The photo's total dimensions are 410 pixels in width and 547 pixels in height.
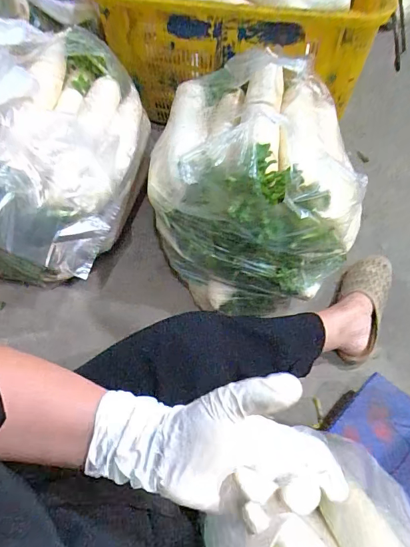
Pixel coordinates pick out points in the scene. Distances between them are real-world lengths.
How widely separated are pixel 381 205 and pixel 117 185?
704 mm

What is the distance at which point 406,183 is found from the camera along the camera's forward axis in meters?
1.075

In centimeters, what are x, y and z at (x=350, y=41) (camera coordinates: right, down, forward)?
(33.1, -52.8, 90.1)

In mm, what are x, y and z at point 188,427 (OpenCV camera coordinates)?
(-12, 112, 288)

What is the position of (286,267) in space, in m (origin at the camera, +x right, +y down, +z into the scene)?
(0.139, -0.010, 0.676)

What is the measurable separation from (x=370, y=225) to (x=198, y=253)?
53.5cm

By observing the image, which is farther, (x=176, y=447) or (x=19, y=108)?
(x=19, y=108)

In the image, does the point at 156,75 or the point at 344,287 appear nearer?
the point at 344,287

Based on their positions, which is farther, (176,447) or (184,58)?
(184,58)

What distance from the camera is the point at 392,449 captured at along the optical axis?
25.99 inches

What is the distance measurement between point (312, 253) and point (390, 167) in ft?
2.037

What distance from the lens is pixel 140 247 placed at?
0.929 meters

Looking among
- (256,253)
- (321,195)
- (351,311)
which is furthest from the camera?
(351,311)

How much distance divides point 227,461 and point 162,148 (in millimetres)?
582

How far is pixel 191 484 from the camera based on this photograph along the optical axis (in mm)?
292

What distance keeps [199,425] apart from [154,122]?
3.226ft

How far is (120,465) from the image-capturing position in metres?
0.302

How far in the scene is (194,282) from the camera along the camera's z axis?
0.822 metres

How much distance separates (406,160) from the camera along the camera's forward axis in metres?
1.105

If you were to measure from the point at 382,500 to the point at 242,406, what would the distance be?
0.393 metres

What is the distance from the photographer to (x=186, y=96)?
29.71 inches

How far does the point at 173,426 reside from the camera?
29.3 cm

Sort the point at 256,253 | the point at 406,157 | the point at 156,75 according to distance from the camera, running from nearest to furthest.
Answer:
the point at 256,253 < the point at 156,75 < the point at 406,157
